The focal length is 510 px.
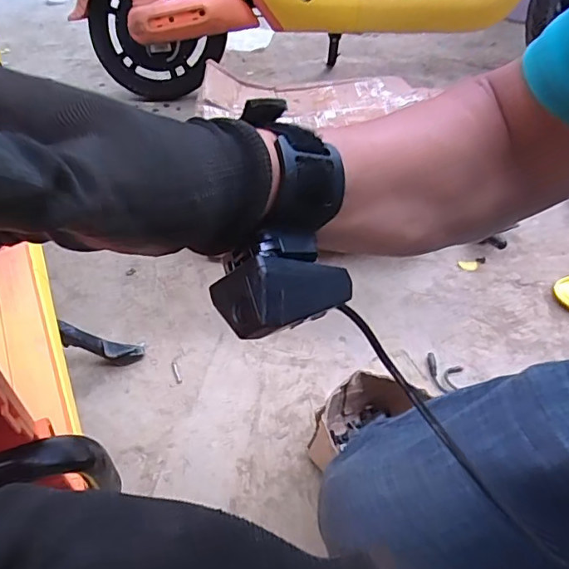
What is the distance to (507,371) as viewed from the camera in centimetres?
80.8

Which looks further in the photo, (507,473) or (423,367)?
(423,367)

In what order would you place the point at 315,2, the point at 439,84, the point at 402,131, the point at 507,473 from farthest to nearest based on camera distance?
the point at 439,84 > the point at 315,2 > the point at 507,473 > the point at 402,131

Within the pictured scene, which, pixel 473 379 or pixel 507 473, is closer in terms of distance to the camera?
pixel 507 473

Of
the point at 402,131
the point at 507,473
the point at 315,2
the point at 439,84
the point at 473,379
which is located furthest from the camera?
the point at 439,84

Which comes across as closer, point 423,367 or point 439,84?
point 423,367

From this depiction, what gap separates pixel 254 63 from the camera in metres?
1.433

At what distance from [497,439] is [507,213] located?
0.506 ft

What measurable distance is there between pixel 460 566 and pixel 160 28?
3.749 feet

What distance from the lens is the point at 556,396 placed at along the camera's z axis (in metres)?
0.384

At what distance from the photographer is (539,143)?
1.025 feet

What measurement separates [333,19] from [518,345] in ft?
2.621

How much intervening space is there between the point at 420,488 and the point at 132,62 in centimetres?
119.9

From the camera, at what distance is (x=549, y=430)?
36.6 centimetres

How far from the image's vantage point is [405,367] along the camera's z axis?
2.635 feet

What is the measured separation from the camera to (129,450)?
2.252 feet

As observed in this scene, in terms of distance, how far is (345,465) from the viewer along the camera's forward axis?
423 millimetres

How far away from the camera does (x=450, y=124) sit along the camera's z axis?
0.995 ft

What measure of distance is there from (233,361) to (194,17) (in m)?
0.795

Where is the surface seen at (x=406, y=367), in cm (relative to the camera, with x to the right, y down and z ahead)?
(17.6, 12.2, 80.4)

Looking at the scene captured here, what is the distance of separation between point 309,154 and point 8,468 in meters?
0.211

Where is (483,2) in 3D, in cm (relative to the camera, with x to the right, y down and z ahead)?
(41.8, -60.4, 112.3)

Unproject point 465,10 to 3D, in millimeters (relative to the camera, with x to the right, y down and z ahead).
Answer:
(387, -598, 1141)
